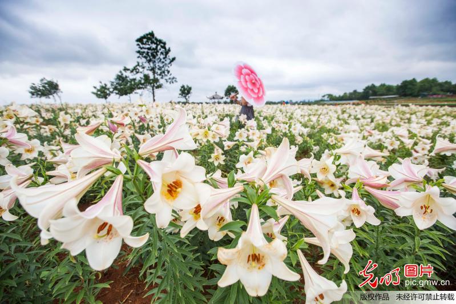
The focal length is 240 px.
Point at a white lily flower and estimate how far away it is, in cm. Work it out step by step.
Position in the image: (97, 228)
Opposite edges: (56, 239), (132, 221)
Span in pixels = sqrt((132 - 56)**2 + (239 - 221)**2) = 78 px
Actual span ~ 12.0 cm
Distance = focal length * actual span / span in pixels = 240 * 12.0 / 78 = 36.9 cm
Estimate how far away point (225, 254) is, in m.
0.361
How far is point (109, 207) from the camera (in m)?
0.379
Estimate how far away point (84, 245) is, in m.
0.367
